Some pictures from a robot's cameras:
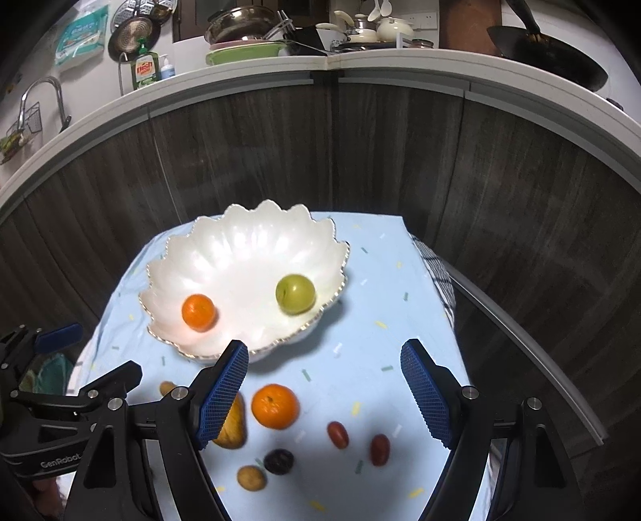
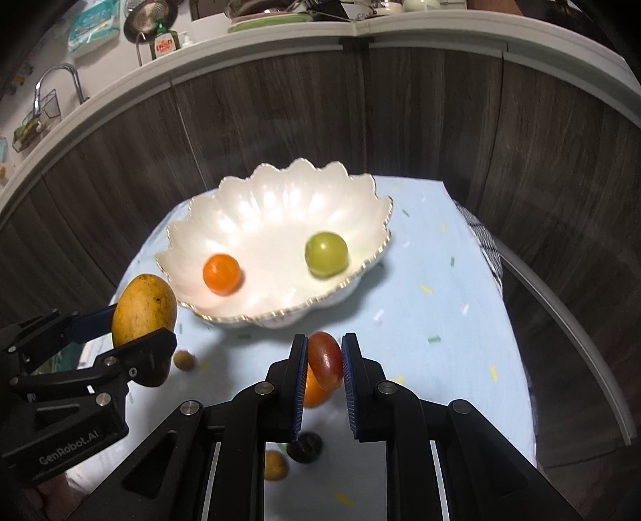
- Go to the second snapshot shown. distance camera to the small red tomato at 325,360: 10.8 centimeters
